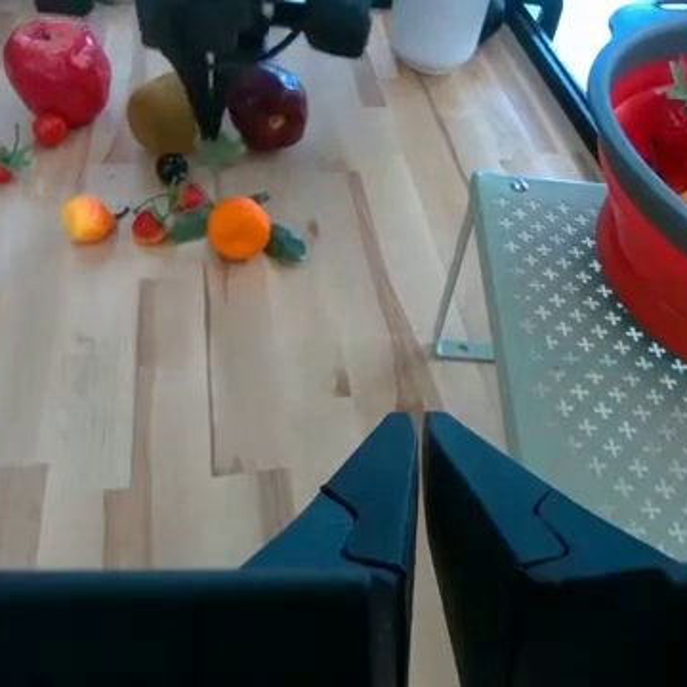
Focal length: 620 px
<question>A person stands across from the camera looking straight at it. To that person, is the kiwi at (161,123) on the left or right side of the dark red fruit at (268,98)?
a) left b) right</question>
<answer>b</answer>
<question>If one arm comes in from the left edge of the photo and another from the right, which arm is farther from the kiwi, right or left?
a) right b) left</question>
<answer>a</answer>
<question>Which way does the orange fruit at (237,222) travel if it's shoved outward, away from the photo's middle, right or left?
a) right b) left</question>
<answer>b</answer>
<question>Turn this picture through a half turn: is the orange fruit at (237,222) then on the right or left of it?
a) left b) right</question>
<answer>b</answer>
